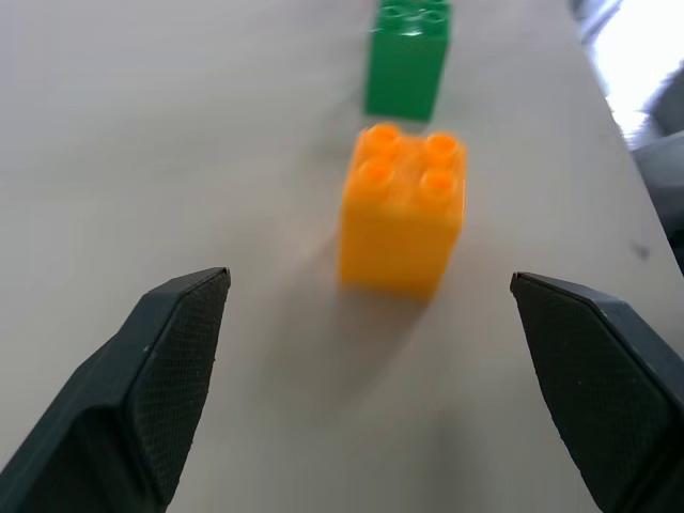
<question>How far is the surface at 595,421 from the surface at 168,422? [cm]</question>
<answer>7 cm</answer>
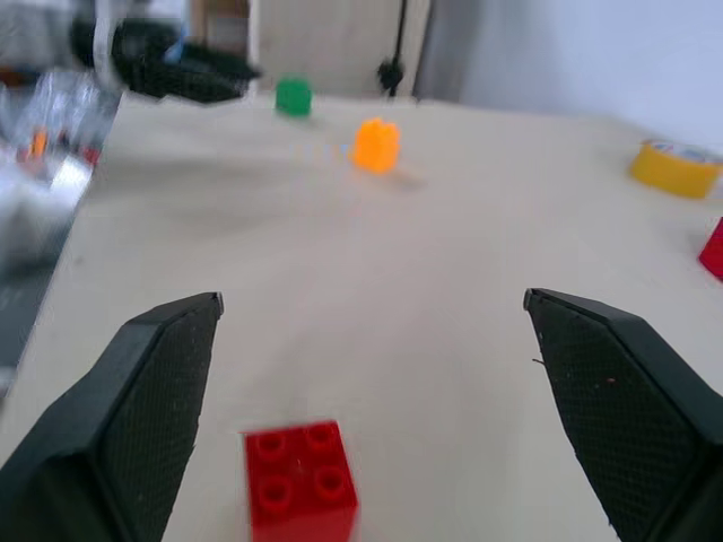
<question>How far is the surface at 611,501 from the surface at 590,431? [cm]</question>
<answer>1 cm</answer>
